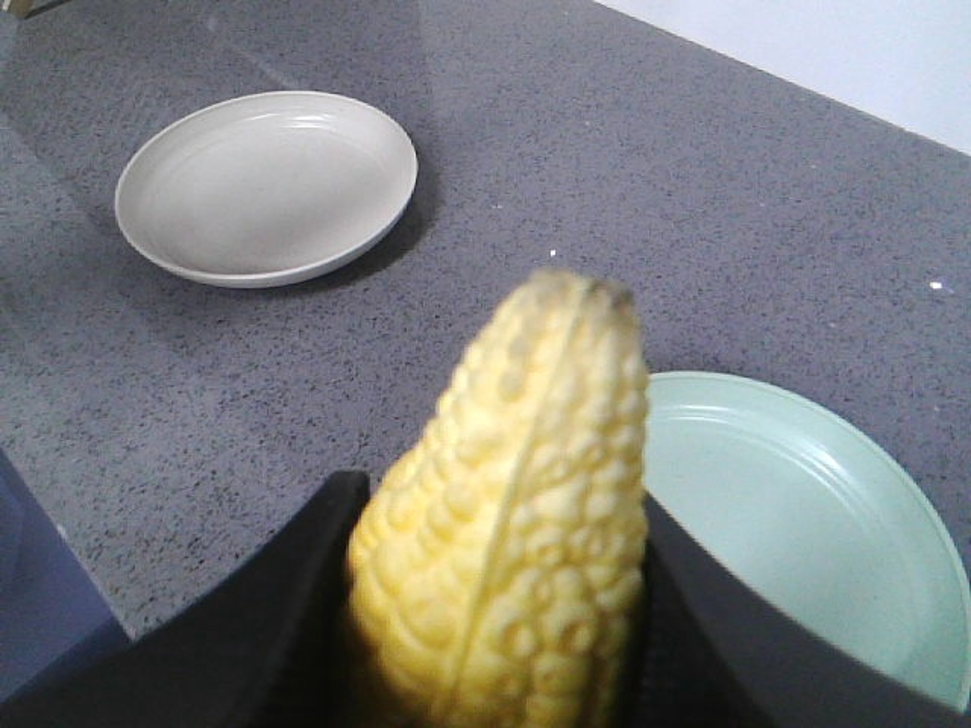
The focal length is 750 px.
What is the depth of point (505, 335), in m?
0.09
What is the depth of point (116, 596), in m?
0.35
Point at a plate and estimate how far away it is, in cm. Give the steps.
Pixel: (264, 190)
Edge pixels: (116, 208), (416, 171)
Apparent size = √((416 − 116)² + (208 − 171)²) = 302 px
True size ≈ 19.4 cm
Depth = focal length × true size / apparent size = 750 × 19.4 / 302 = 48.2 cm
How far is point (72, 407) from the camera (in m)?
0.42
